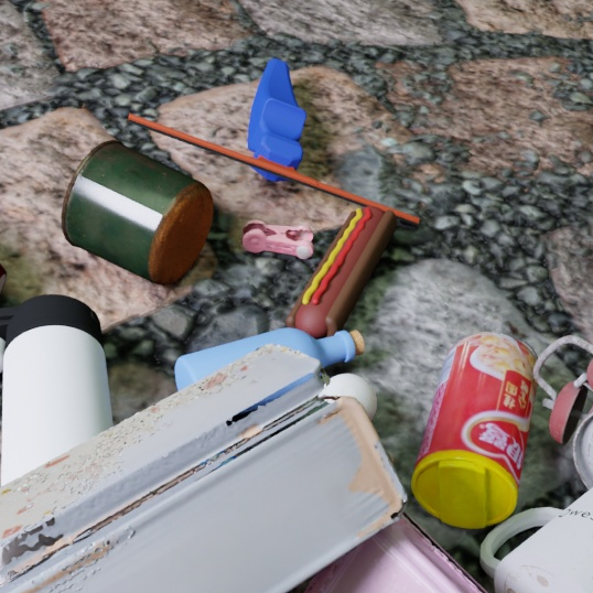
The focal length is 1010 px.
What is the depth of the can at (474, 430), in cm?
66.7
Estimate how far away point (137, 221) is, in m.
0.719
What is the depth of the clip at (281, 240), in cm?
80.3
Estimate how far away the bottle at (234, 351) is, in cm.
69.0
